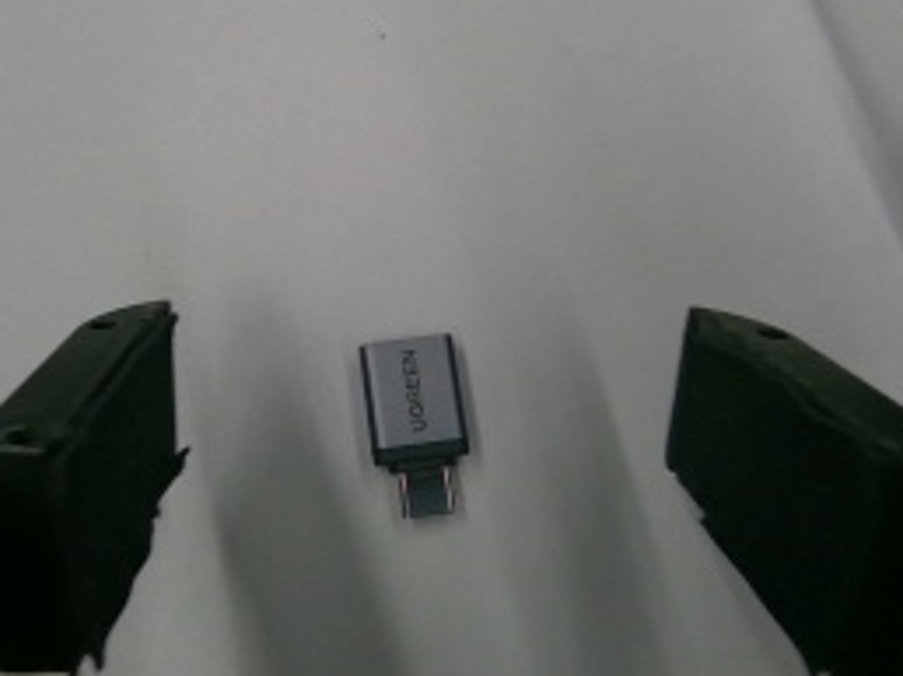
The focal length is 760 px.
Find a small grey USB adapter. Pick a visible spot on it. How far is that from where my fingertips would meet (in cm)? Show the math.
Where the fingertips would meet: pixel (409, 338), depth ≈ 11.2 cm
Small grey USB adapter: pixel (407, 366), depth ≈ 11.5 cm
Ahead = object depth − fingertip depth = 11.5 − 11.2 = 0.3 cm
Right of the fingertips ≈ 0.0 cm
Down from the fingertips ≈ 0.4 cm
Straight-line distance = √(ahead² + right² + down²) = √(0.3² + 0.0² + 0.4²) = 0.5 cm
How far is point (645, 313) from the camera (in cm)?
12.2
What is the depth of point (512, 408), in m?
0.119
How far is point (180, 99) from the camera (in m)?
0.136
